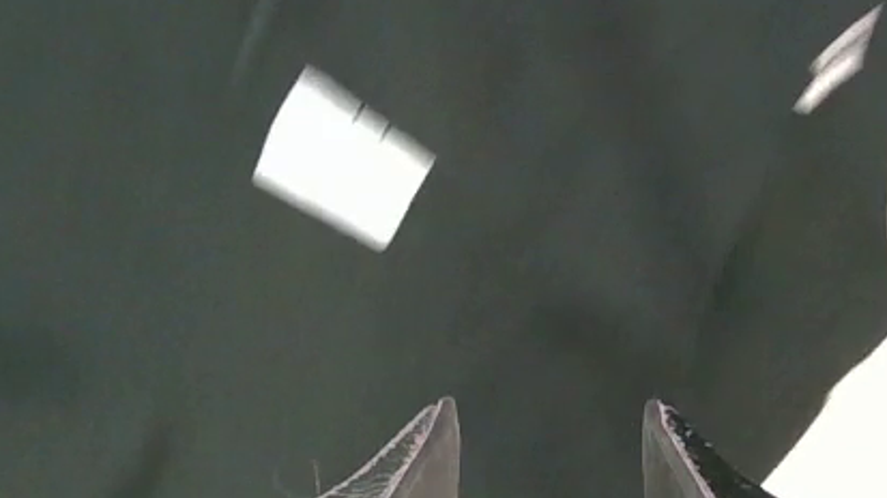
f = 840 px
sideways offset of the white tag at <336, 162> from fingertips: Left 68 mm
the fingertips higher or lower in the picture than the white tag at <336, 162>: Lower
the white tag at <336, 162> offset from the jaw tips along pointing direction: 130 mm
